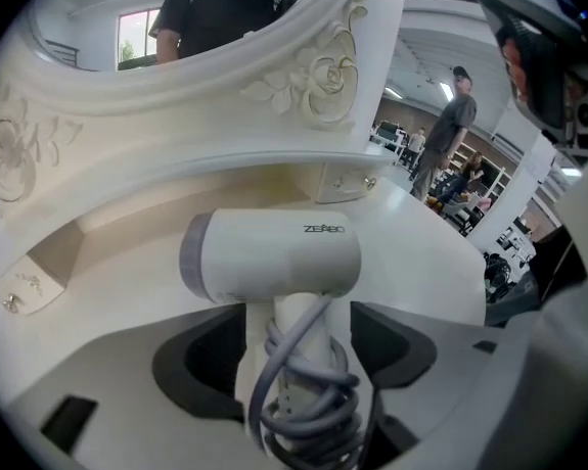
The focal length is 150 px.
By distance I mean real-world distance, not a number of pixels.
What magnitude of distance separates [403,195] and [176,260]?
480 mm

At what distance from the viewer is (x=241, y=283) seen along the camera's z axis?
0.274ft

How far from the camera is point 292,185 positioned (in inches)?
11.31

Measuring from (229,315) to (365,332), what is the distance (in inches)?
2.80

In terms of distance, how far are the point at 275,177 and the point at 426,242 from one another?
31.9 centimetres

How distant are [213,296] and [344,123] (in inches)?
14.74

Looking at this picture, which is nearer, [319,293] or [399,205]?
[319,293]

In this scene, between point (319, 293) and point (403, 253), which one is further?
point (403, 253)

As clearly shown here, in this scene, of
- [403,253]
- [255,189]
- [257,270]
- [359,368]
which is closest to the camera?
[257,270]

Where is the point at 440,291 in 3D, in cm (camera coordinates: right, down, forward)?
(20.5, 8.3, 16.0)

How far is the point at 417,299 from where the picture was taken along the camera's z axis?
0.500 feet

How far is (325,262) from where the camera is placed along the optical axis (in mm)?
87

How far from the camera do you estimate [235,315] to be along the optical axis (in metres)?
0.08

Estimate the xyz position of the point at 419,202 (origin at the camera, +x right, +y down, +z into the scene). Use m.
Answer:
(0.333, -0.084, 0.332)

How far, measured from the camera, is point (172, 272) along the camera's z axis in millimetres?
142

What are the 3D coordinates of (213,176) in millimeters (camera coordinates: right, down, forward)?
(-140, -101, 241)

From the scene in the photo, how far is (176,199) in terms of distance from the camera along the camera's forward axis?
0.22 meters

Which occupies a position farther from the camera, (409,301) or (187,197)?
(187,197)

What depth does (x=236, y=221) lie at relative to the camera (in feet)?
0.30

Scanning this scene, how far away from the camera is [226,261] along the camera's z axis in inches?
3.19

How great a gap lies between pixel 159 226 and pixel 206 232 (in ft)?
0.56

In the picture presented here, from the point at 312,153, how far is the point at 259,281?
156 millimetres

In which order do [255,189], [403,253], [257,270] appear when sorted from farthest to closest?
[255,189]
[403,253]
[257,270]
